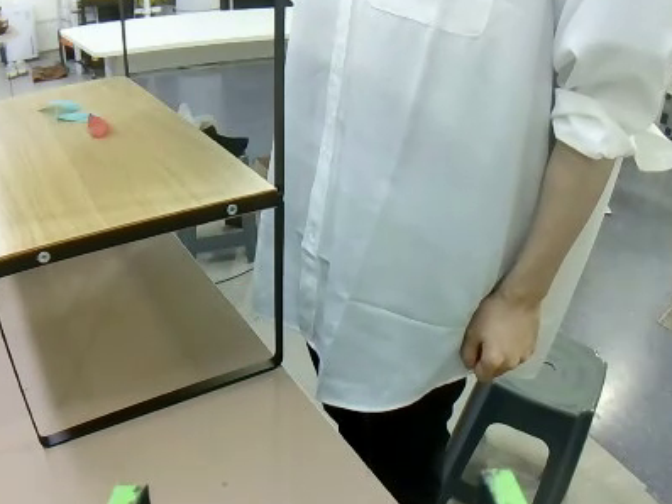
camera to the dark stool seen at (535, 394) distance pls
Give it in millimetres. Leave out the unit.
1198

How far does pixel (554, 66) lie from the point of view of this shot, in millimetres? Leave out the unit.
502

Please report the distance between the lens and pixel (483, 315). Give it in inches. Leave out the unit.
24.4

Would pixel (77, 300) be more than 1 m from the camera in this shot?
no

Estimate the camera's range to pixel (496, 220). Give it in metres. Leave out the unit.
0.574

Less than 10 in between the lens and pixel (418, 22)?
no

